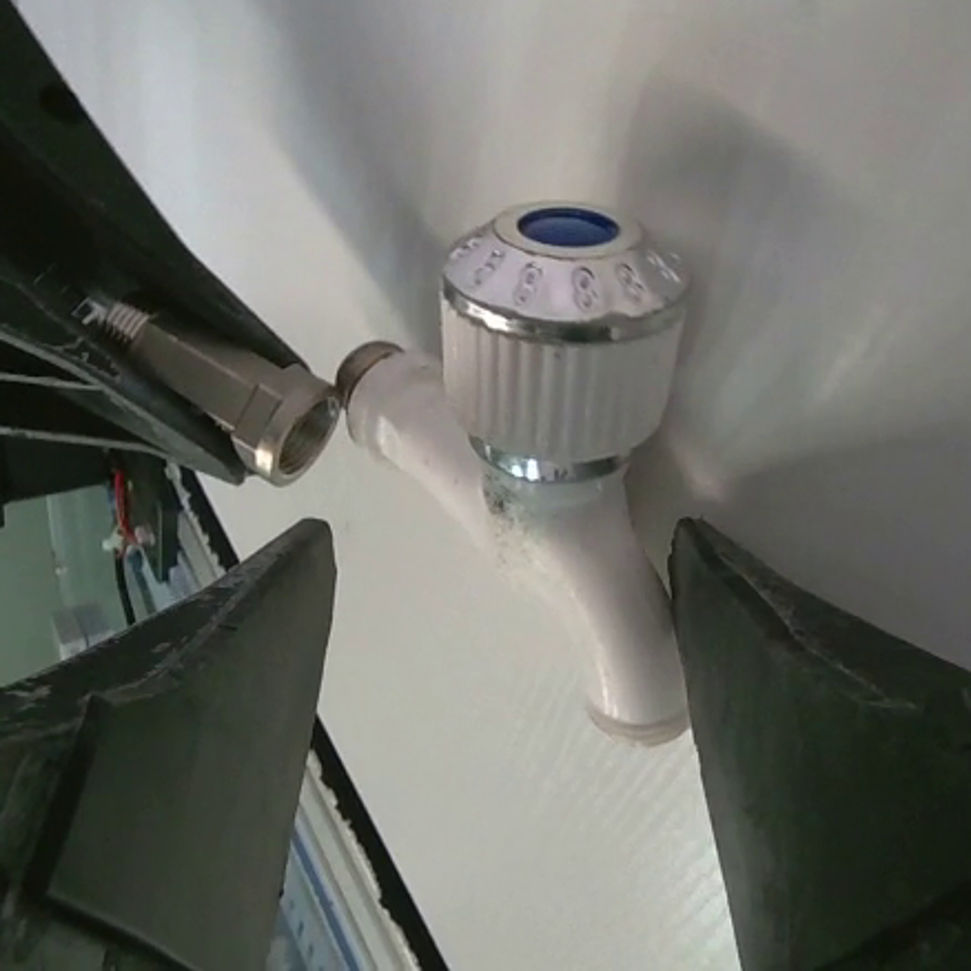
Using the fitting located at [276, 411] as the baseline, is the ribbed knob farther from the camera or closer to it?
closer
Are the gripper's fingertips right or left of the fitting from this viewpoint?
right
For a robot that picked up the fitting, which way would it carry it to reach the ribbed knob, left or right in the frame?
right
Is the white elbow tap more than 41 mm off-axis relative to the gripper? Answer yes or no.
no
